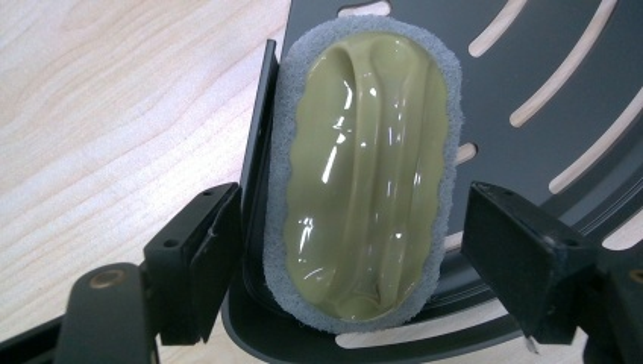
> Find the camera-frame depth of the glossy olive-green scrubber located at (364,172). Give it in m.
0.120
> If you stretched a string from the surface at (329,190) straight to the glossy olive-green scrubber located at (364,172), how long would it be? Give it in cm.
1.5
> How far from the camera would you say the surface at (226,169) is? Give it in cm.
16.0
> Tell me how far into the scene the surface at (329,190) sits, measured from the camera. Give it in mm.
125
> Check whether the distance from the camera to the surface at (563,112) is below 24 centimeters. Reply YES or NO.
YES.
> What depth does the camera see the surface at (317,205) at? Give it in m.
0.128
